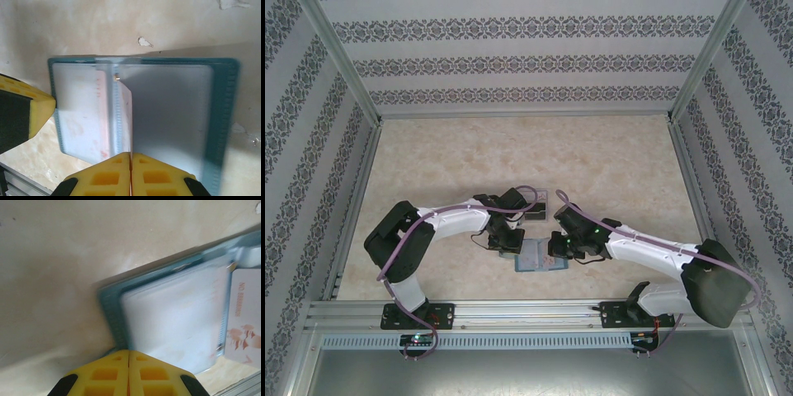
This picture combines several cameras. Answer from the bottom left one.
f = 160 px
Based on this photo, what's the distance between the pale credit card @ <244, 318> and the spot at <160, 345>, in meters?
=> 0.06 m
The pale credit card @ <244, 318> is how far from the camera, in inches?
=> 4 in
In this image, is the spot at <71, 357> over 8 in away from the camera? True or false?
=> false
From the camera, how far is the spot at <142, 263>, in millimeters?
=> 77 mm
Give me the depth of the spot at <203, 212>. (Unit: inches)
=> 3 in
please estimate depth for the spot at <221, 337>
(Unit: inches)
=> 5 in
